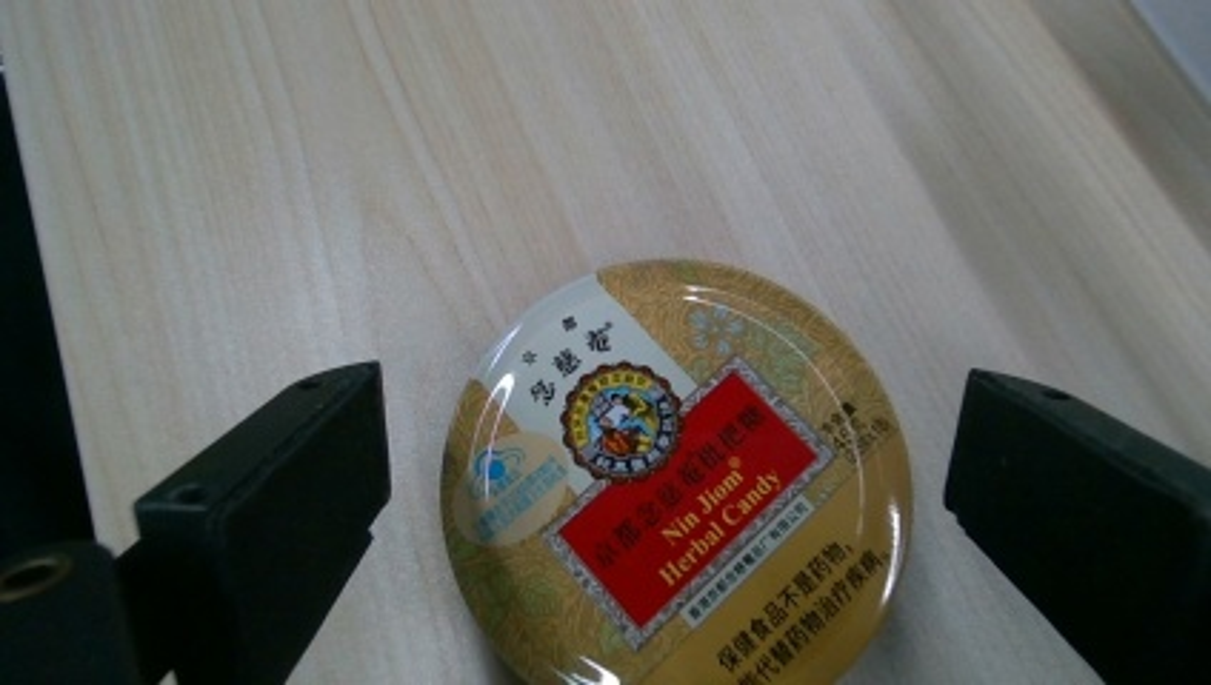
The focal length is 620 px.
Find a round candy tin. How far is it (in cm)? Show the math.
Location: (678, 492)
Endpoints: (444, 472), (906, 472)
Size in pixels = 906 − 444 = 462 px
Real size ≈ 7.0 cm
Depth = focal length × real size ÷ size in pixels = 620 × 7.0 ÷ 462 = 9.4 cm
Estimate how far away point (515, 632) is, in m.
0.088
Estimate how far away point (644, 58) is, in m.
0.138
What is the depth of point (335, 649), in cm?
11.0
